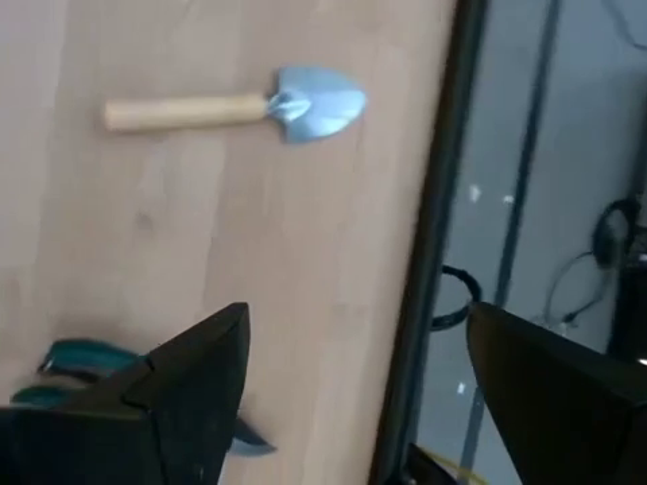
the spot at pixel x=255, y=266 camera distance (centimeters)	29
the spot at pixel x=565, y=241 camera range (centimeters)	183
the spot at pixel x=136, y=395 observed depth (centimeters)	6
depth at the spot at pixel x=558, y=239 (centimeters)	181
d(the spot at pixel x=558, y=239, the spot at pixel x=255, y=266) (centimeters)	183
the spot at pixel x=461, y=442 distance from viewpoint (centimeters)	170
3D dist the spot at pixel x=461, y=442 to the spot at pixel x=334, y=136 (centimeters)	172
